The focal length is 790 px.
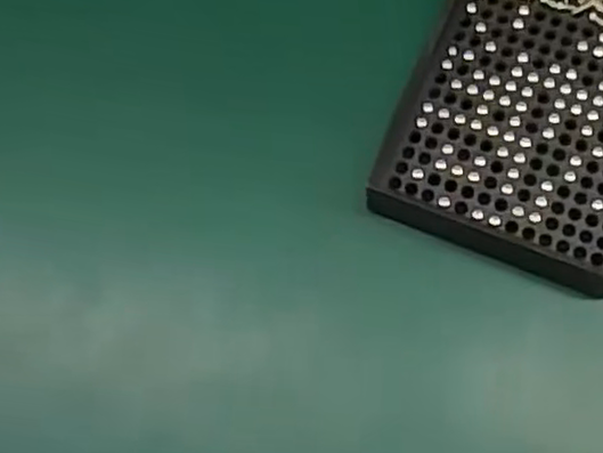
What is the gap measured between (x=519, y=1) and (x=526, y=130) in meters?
0.051

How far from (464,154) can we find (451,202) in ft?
0.058

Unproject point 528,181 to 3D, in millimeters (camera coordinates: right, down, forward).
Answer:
(77, -15, 257)

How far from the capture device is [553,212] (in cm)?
25.2

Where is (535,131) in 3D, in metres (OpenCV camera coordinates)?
(0.080, -0.033, 0.261)

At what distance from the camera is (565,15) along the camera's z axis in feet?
0.895

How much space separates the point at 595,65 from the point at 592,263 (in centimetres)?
7.1

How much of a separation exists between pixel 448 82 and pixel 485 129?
0.071 feet

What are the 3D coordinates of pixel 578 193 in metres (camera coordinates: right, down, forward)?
(0.093, -0.011, 0.253)

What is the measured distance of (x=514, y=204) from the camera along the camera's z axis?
0.255 metres

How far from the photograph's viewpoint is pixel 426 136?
26.7cm

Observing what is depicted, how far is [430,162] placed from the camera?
0.264m

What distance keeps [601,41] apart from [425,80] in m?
0.064

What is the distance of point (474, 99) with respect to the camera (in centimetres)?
26.8

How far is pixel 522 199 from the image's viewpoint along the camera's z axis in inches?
10.04

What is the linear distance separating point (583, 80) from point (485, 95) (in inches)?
1.36

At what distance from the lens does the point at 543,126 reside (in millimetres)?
262

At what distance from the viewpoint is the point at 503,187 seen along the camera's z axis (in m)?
0.257
